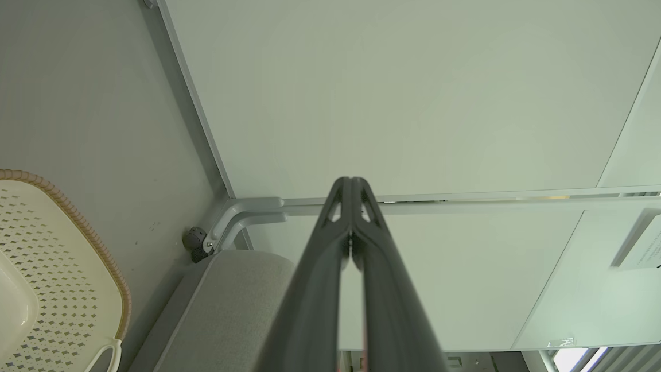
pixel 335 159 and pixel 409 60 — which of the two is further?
pixel 335 159

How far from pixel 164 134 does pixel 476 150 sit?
837 millimetres

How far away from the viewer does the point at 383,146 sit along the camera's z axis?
2.572ft

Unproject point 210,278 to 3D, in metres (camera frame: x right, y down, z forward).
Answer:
(-0.288, 0.222, 0.695)

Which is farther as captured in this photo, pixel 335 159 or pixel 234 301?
pixel 335 159

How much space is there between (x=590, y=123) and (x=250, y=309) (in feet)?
3.141

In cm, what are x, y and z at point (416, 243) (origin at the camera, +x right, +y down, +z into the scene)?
(30.8, 20.3, 100.5)

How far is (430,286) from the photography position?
3.769 feet

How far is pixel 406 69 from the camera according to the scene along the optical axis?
652 millimetres

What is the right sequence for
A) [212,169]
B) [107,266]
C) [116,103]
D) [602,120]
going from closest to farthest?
[107,266] < [116,103] < [602,120] < [212,169]

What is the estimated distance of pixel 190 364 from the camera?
53.6cm

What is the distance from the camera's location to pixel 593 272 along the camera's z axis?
102.2cm

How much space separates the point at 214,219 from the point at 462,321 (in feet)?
3.811

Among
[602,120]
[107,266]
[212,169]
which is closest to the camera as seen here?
[107,266]

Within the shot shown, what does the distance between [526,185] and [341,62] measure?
0.661m

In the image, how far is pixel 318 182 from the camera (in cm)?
88.1

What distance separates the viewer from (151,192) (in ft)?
2.250

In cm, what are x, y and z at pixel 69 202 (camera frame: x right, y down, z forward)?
(-32.7, 2.1, 35.3)

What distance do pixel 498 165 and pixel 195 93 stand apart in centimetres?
86.5

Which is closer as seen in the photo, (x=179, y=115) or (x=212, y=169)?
(x=179, y=115)

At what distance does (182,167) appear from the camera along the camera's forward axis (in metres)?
0.797

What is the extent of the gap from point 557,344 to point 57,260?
187.4cm

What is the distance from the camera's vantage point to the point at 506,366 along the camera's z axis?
153.18 inches
